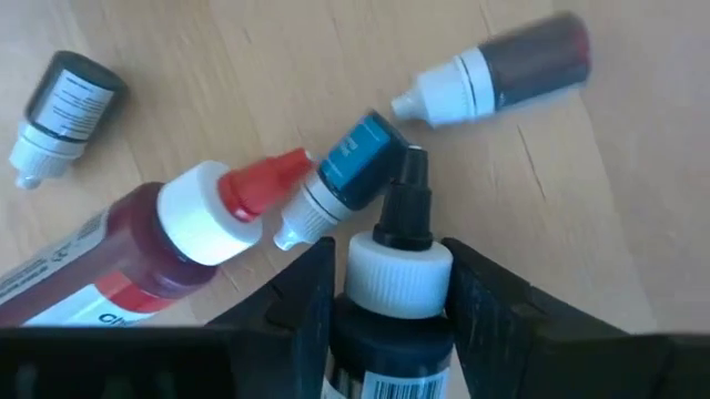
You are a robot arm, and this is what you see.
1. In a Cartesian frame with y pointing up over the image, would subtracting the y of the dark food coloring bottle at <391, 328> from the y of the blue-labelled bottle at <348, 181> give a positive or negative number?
positive
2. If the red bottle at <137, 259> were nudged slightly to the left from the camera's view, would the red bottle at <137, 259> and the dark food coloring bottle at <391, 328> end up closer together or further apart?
further apart
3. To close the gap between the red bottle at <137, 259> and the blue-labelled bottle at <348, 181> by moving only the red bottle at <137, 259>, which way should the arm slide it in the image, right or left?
right
